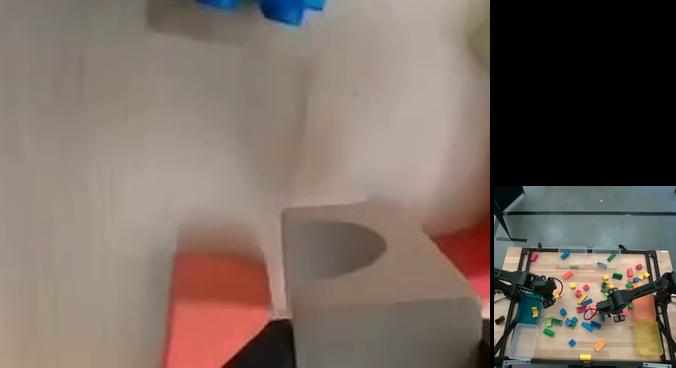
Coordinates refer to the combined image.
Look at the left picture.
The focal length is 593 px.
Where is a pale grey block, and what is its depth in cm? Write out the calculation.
Position in the image: (377, 350)
Edges: (294, 338), (481, 320)
Apparent span = √((481 - 294)² + (338 - 320)²) = 188 px
True span ≈ 2.9 cm
Depth = focal length × true span / apparent span = 593 × 2.9 / 188 = 9.1 cm
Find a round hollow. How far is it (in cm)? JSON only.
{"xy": [341, 248], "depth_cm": 14.0}
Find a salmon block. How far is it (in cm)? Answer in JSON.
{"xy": [215, 321], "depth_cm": 17.0}
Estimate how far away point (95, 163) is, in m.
0.174
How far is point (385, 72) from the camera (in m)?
0.175
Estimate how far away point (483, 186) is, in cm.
19.5
